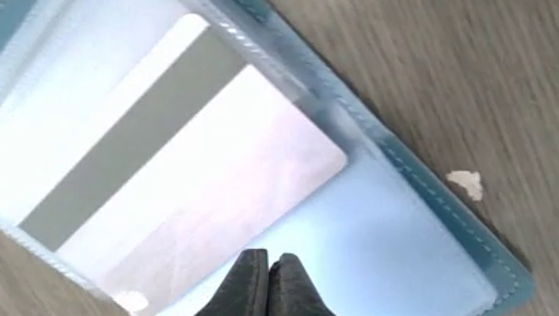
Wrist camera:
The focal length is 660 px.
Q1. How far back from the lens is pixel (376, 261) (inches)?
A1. around 6.9 inches

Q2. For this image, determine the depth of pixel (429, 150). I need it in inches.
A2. around 6.8 inches

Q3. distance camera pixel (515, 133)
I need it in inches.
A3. around 6.5 inches

